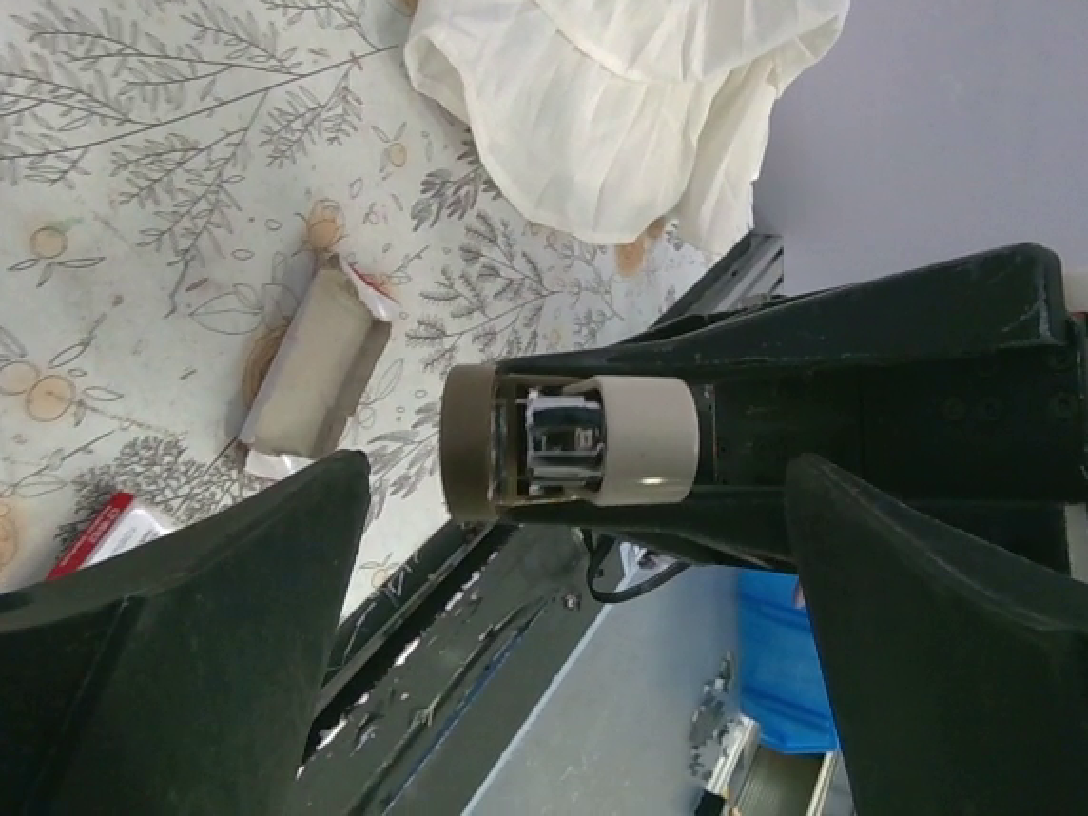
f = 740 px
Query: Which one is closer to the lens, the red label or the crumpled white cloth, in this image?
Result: red label
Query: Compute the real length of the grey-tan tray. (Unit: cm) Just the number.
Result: 7.8
